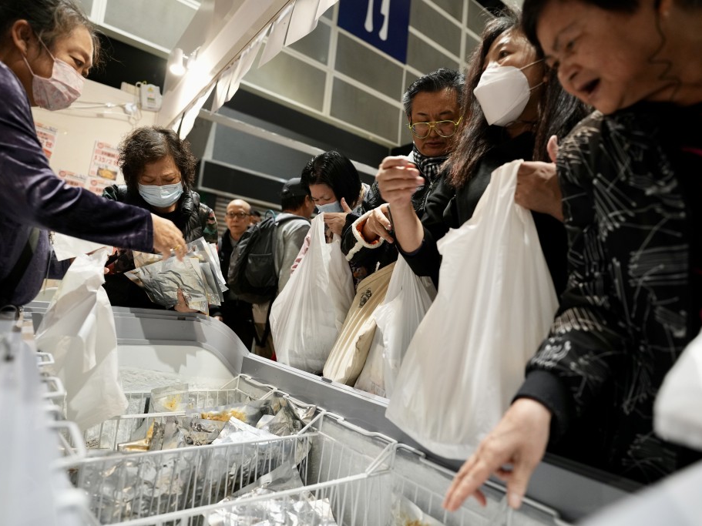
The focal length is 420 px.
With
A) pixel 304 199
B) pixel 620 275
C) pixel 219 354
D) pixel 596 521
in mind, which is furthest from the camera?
pixel 304 199

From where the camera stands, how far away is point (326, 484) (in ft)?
2.57

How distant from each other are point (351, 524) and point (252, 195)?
12.5 ft

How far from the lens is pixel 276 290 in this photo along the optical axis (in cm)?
254

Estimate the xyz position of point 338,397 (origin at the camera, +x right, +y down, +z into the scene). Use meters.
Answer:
(-0.03, 0.35, 1.07)

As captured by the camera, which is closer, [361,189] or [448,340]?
[448,340]

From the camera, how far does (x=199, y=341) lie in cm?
174

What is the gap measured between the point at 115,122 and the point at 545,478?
14.4 feet

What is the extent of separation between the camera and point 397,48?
4.44 m

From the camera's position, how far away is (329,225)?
173 cm

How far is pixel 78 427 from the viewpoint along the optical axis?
103 cm

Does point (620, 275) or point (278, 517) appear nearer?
point (620, 275)

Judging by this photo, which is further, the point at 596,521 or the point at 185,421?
the point at 185,421

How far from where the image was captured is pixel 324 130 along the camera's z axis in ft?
16.1

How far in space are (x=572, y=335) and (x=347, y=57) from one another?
500cm

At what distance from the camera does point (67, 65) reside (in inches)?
40.7

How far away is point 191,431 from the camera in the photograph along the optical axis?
107 cm

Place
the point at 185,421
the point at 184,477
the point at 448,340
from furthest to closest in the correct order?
the point at 185,421 > the point at 184,477 > the point at 448,340

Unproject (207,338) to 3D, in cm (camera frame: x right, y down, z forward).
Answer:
(-60, 32, 173)

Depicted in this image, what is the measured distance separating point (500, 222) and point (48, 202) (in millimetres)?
851

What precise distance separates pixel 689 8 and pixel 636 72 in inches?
3.5

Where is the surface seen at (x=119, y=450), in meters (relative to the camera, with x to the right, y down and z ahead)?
(-0.56, 0.45, 1.00)

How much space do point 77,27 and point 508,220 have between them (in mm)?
1150
